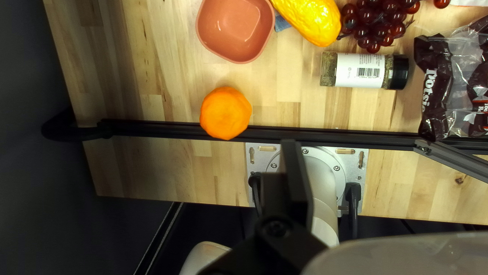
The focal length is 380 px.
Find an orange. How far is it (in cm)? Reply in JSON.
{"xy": [225, 112], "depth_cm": 51.9}
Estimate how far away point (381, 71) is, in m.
0.470
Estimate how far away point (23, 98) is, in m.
0.559
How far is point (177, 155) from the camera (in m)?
0.635
